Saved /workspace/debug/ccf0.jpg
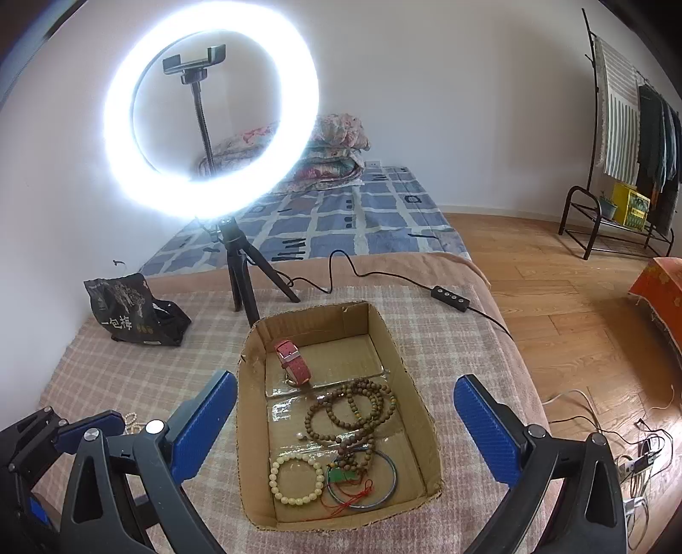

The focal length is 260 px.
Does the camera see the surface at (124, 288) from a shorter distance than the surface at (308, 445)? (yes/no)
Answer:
no
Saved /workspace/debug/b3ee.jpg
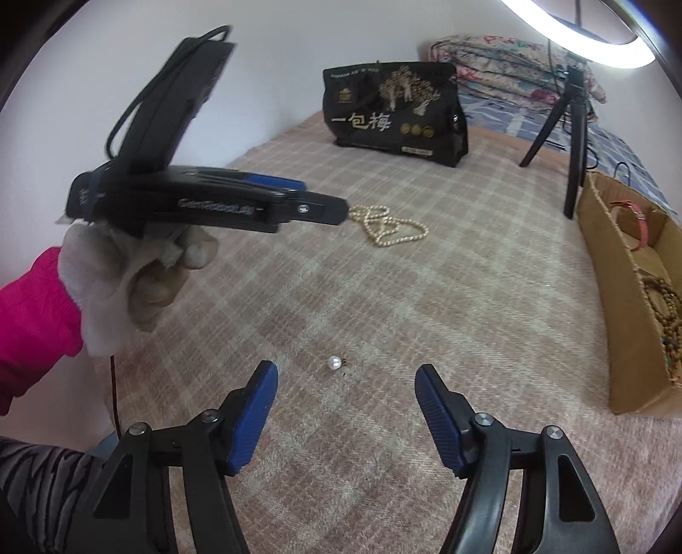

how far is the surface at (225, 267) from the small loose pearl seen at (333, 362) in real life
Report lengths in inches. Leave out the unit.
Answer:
6.5
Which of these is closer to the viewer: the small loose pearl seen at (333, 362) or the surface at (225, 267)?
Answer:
small loose pearl seen at (333, 362)
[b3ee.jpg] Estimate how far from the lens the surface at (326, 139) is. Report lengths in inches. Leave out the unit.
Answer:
17.4
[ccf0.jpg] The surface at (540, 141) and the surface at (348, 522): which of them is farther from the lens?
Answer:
surface at (540, 141)
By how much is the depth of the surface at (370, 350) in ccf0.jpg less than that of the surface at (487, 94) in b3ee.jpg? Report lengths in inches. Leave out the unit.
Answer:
13.3
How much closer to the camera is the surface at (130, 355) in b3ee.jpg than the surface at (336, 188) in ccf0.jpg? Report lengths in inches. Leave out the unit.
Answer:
32.4
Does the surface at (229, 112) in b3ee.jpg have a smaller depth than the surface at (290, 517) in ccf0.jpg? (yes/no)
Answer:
no
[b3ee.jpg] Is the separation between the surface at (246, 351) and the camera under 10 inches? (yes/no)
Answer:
yes
